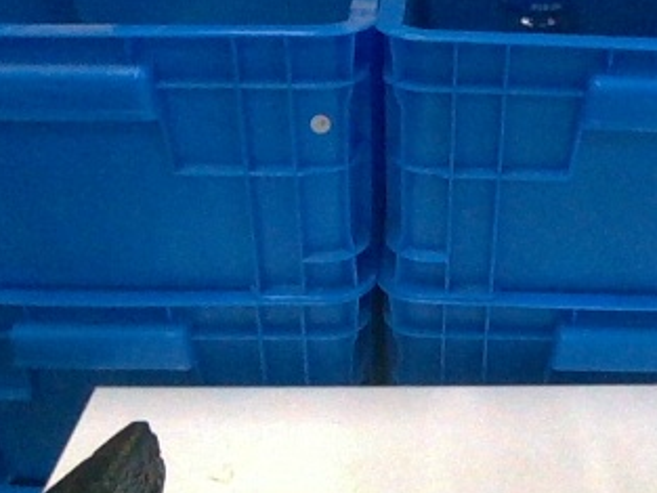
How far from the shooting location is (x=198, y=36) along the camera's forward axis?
42.0cm

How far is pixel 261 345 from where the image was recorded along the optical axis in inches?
20.13

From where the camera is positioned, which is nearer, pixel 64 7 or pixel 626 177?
pixel 626 177

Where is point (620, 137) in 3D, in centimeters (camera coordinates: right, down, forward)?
(15.2, -5.8, 42.9)

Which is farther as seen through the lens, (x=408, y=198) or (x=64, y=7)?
(x=64, y=7)

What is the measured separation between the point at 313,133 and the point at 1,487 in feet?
1.134

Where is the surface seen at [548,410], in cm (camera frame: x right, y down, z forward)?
(12.7, 9.5, 47.7)

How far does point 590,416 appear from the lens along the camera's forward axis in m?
0.469

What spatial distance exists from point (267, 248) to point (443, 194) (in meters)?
0.103

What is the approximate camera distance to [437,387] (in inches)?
19.72

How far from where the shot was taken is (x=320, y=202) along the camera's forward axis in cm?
46.6

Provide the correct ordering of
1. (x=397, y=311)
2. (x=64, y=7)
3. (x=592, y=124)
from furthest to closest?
(x=64, y=7) → (x=397, y=311) → (x=592, y=124)

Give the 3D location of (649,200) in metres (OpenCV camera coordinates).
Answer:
(0.175, -0.026, 0.447)

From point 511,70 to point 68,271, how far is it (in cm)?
27.0

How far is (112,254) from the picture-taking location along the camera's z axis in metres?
0.492

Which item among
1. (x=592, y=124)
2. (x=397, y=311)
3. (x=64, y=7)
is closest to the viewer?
(x=592, y=124)

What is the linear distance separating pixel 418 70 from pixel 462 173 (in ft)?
0.200

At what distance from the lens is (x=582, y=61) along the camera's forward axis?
0.410 m

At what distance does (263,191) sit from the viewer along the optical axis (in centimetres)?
46.4

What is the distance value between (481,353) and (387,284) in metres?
0.073

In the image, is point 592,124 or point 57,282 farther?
point 57,282

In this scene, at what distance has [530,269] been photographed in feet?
1.568

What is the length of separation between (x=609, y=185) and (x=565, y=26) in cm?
34.7
